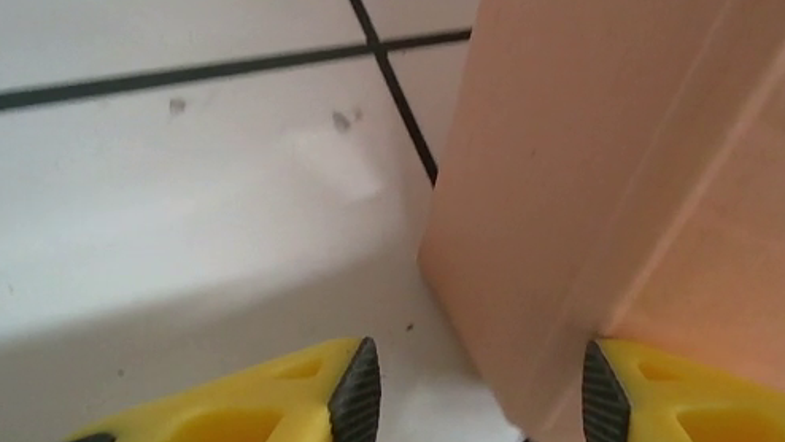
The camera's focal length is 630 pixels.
To center on the paper box at (714, 158), the arm must translate right.
Along the camera's viewing axis, the paper box at (714, 158) is 67mm out.
